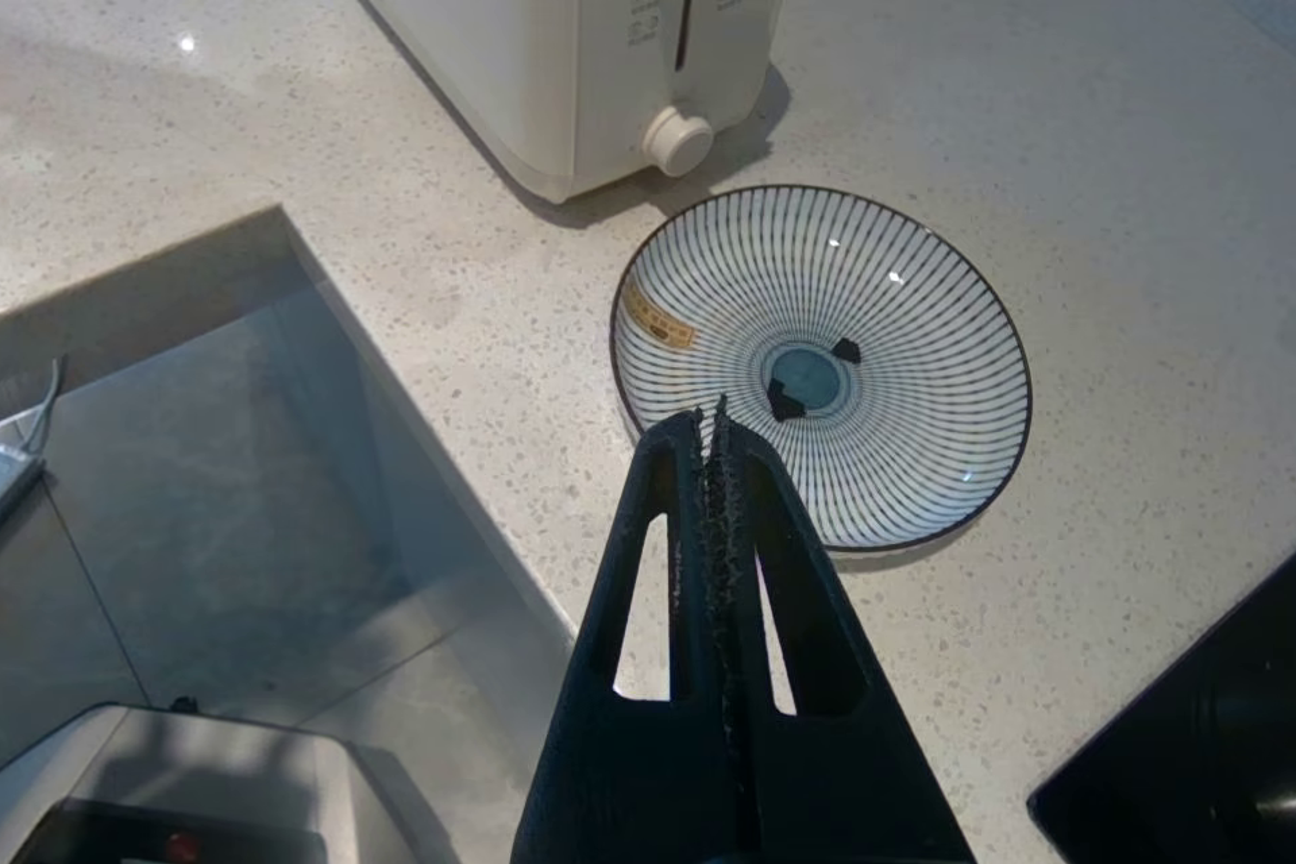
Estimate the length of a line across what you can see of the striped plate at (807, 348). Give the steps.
Real size ≈ 18.6 cm
Edge pixels: (634, 253), (1017, 465)
Apparent size = √((1017 - 634)² + (465 - 253)²) = 438 px
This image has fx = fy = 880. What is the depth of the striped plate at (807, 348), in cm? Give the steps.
Depth = focal length × real size / apparent size = 880 × 18.6 / 438 = 37.4 cm
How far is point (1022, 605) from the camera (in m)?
0.367
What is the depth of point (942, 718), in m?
0.341
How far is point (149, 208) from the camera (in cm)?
39.5
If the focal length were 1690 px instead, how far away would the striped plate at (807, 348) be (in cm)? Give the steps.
Depth = focal length × real size / apparent size = 1690 × 18.6 / 438 = 71.8 cm
